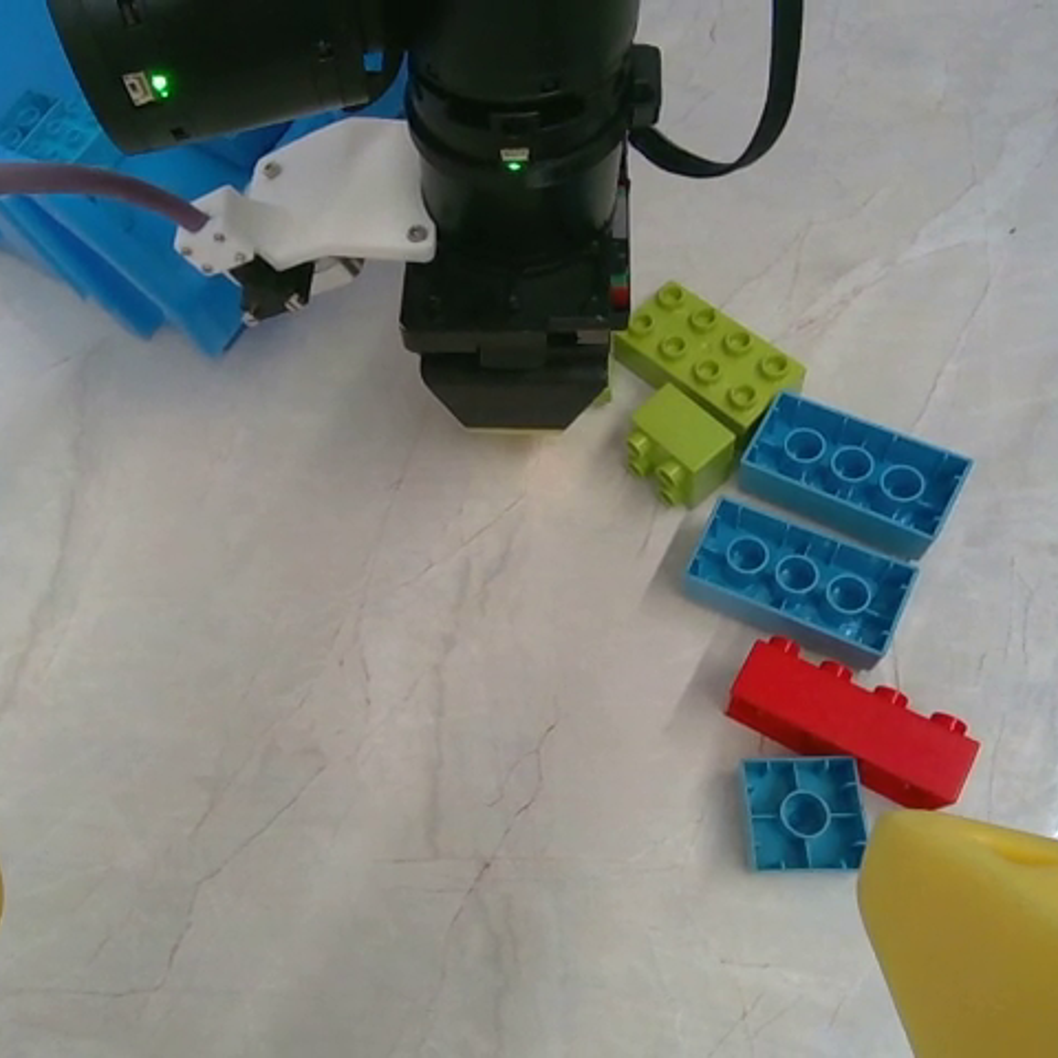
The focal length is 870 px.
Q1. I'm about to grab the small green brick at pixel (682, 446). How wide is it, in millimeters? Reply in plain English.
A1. The physical width of the small green brick at pixel (682, 446) comes out to 39 mm.

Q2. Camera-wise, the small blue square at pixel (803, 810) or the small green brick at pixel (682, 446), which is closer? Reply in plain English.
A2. Of the small blue square at pixel (803, 810) and the small green brick at pixel (682, 446), nearest the camera position is the small blue square.

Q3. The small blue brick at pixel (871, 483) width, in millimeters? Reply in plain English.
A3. To fit around the small blue brick at pixel (871, 483), the fingers should spread 37 mm.

